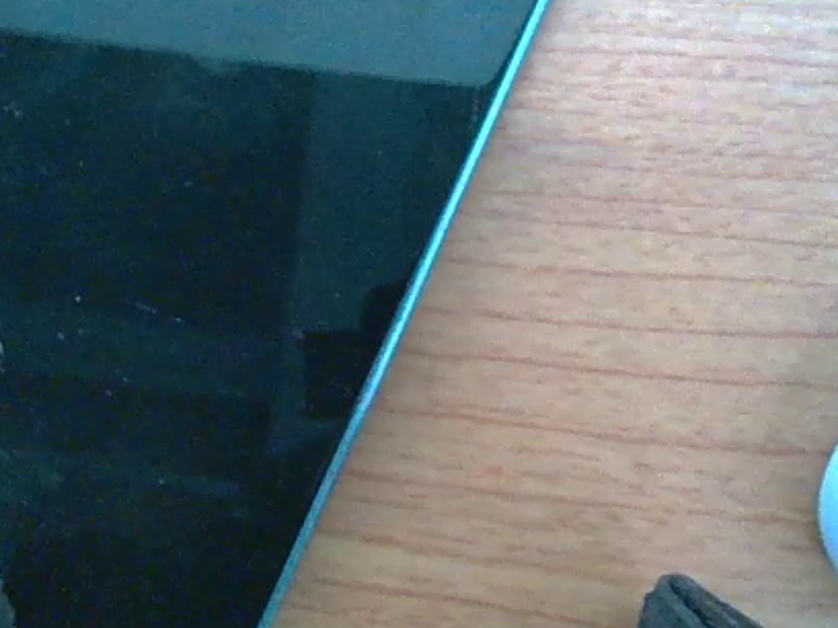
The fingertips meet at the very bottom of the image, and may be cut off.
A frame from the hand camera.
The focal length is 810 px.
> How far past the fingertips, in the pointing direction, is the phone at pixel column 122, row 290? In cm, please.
2.2
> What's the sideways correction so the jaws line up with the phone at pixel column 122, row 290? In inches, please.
left: 1.0
